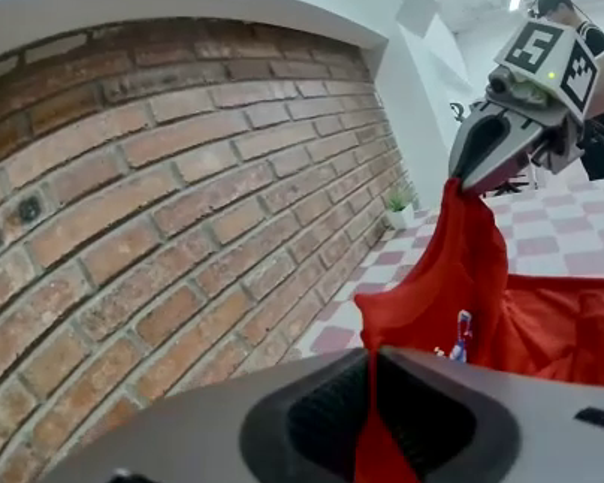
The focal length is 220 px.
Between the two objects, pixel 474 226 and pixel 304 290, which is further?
pixel 304 290

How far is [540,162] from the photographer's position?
15.0 cm

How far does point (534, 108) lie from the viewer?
115 mm

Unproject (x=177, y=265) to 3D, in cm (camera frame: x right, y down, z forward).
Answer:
(-19.7, 3.7, 35.2)

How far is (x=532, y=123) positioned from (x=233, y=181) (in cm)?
44.8

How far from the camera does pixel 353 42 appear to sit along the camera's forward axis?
0.633 metres

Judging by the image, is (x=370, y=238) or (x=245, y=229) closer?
(x=245, y=229)

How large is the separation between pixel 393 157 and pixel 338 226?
475 mm

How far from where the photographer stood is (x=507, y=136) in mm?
143

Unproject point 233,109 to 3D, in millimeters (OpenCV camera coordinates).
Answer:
(-148, -261, 430)

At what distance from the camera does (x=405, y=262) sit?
501mm

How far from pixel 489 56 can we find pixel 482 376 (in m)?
6.630

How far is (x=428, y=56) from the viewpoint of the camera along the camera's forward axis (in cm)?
78.1

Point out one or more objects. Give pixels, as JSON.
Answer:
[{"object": "brick wall", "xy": [144, 201]}]

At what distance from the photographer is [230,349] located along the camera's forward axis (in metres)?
0.383

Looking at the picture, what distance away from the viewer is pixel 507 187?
1688mm

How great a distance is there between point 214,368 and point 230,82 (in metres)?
0.537

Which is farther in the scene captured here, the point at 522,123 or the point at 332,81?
the point at 332,81
